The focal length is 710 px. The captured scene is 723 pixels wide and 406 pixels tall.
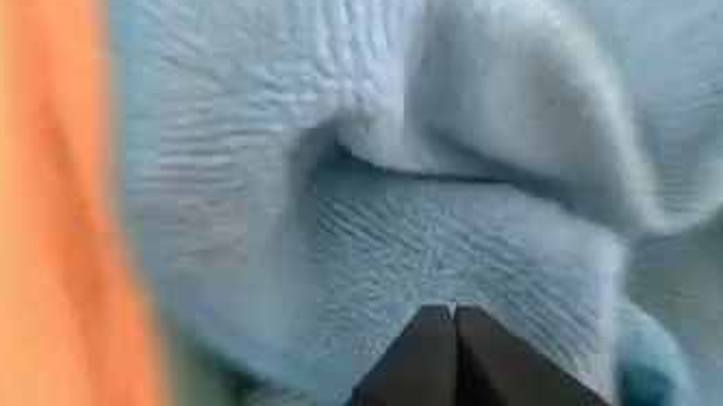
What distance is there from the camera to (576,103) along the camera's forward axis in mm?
135

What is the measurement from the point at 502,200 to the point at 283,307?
0.163 ft

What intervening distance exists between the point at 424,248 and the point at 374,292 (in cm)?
1.3

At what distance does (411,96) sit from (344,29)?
0.72 inches

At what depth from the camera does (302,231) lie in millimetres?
145

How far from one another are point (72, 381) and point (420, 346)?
115 millimetres

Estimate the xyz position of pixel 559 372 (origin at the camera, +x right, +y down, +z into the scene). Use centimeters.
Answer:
(2.3, 2.0, 8.0)

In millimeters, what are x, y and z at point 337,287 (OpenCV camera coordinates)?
(-5, 17, 144)

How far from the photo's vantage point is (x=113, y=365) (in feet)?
0.562

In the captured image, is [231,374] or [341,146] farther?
[231,374]

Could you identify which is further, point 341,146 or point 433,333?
point 341,146

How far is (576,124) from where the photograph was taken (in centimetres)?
13.6

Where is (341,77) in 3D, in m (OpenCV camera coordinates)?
(-0.004, -0.024, 0.136)

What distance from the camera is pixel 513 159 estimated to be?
140mm

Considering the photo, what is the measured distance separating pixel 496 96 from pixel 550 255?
32mm

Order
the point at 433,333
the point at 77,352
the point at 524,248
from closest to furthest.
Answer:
1. the point at 433,333
2. the point at 524,248
3. the point at 77,352

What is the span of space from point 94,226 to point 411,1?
0.300 ft

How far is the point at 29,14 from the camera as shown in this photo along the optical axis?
16.4 cm

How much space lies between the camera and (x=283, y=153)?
0.457ft

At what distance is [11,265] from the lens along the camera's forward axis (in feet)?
0.543

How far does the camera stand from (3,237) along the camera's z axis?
6.50 inches

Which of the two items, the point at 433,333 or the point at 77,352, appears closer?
the point at 433,333

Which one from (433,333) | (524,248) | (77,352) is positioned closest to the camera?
(433,333)
